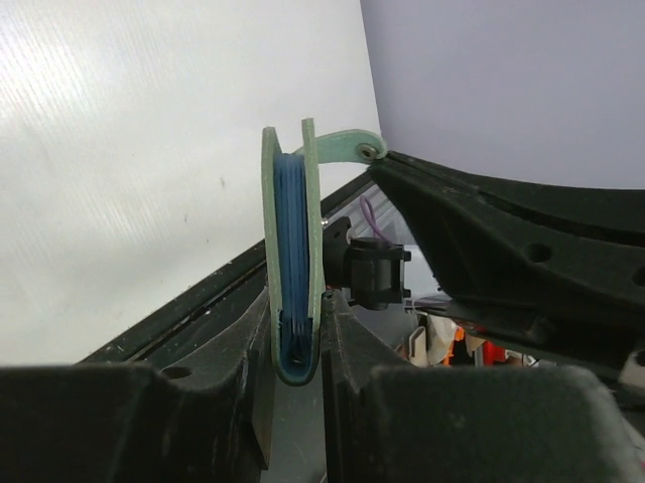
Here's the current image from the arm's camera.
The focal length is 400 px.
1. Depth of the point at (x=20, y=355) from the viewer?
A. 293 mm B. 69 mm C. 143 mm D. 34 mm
A
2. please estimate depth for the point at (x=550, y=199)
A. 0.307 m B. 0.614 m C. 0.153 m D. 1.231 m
C
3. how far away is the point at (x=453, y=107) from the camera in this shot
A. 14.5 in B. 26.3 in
B
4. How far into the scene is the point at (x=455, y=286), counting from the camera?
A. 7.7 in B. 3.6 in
A
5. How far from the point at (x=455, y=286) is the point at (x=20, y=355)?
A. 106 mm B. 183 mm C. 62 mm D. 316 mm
D
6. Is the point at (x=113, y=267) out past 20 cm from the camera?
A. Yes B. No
A
